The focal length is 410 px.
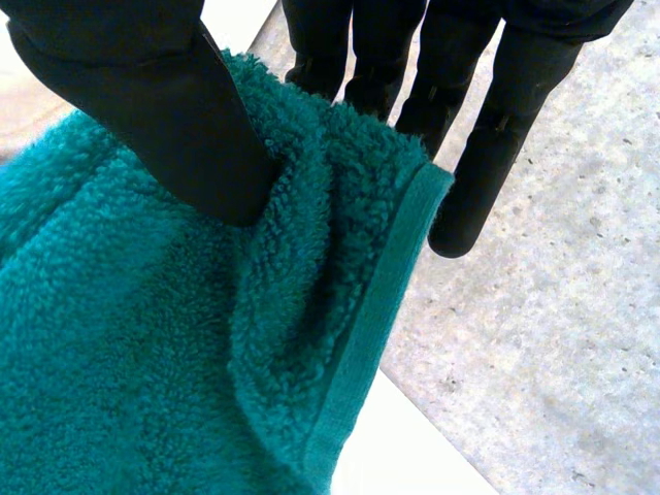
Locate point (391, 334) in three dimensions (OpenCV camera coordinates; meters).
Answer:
(0.115, 0.160, 0.718)

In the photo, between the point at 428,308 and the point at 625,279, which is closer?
the point at 625,279

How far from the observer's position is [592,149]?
59.1 cm

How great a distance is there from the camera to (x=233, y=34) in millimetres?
907

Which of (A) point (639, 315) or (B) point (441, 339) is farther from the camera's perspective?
(B) point (441, 339)

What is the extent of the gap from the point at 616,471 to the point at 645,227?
0.336m

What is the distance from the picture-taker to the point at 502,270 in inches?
25.11

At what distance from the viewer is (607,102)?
0.587m

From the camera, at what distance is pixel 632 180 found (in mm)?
565

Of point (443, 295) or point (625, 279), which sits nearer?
point (625, 279)

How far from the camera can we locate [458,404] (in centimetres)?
65.4

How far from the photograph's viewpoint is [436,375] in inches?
26.56

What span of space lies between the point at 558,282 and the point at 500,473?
1.004 feet

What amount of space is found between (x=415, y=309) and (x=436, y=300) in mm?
41

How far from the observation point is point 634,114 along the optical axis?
0.569 metres

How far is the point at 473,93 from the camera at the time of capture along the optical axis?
68.0 cm

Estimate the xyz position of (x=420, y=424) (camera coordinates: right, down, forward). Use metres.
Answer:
(0.150, 0.288, 0.646)

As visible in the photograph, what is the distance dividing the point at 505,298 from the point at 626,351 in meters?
0.166

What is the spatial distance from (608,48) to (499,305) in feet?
1.352

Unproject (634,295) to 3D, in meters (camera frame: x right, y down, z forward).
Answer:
(0.424, 0.071, 0.553)

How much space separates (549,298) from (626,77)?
336 millimetres
